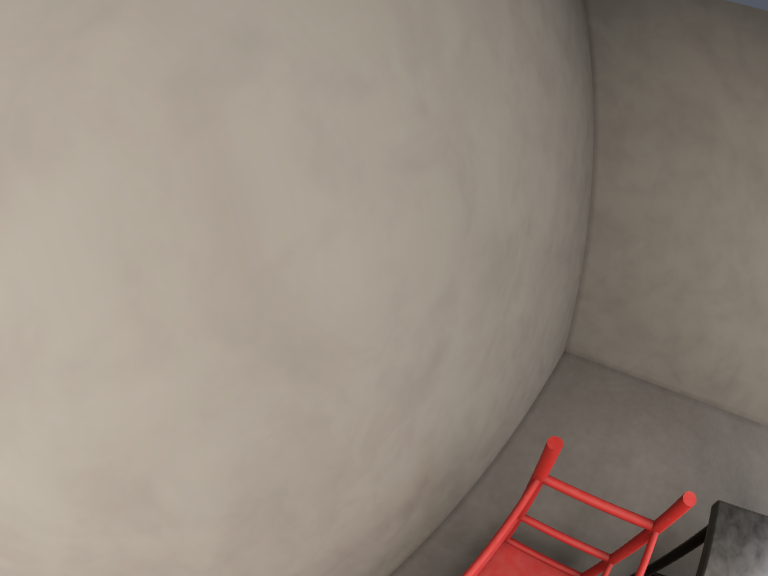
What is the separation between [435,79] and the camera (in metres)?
0.510

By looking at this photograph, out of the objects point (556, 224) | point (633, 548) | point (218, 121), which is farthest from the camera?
point (556, 224)

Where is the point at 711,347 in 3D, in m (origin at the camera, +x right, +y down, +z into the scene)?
(2.234, 0.406, 1.420)

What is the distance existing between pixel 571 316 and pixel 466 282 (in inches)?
73.61

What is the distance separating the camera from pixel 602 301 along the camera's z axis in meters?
1.994

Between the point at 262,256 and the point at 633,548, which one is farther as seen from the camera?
the point at 633,548

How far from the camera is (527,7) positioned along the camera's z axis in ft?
2.286

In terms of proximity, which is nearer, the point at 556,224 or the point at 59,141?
the point at 59,141

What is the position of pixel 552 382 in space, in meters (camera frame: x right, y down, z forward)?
(1.228, 0.689, 2.116)

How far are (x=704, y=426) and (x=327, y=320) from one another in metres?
2.654

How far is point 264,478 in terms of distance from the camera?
1.547 feet

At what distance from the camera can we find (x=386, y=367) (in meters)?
0.631

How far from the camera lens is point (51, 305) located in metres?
0.207

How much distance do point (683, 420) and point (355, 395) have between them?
243.5cm

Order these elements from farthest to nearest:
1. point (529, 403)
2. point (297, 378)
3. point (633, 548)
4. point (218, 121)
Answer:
point (529, 403)
point (633, 548)
point (297, 378)
point (218, 121)

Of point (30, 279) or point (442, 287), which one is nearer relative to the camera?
point (30, 279)

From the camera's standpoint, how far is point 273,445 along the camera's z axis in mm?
470

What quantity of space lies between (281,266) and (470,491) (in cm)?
169.7

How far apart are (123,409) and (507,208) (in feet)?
3.053

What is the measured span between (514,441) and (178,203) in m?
2.055

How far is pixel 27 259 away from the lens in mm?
179

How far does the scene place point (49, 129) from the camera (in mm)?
164

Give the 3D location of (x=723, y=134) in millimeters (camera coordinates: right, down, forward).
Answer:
(1882, -851, 968)
